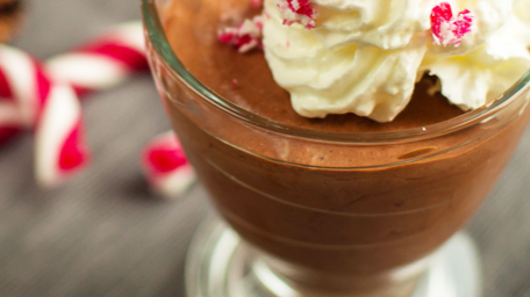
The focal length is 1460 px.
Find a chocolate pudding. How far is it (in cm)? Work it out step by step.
Location: (331, 172)
Opposite edges: (164, 29), (446, 238)
Span in the image = √((446 − 164)² + (238 − 29)²) = 351 px
Real span ≈ 6.7 cm
Distance = focal length × real span ÷ span in the image = 1460 × 6.7 ÷ 351 = 27.9 cm
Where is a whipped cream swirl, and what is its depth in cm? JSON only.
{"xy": [392, 1], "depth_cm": 25.7}
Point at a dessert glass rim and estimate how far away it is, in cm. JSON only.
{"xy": [381, 136], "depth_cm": 25.5}
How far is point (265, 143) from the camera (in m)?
0.264
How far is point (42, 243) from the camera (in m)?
0.348
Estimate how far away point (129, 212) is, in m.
0.353
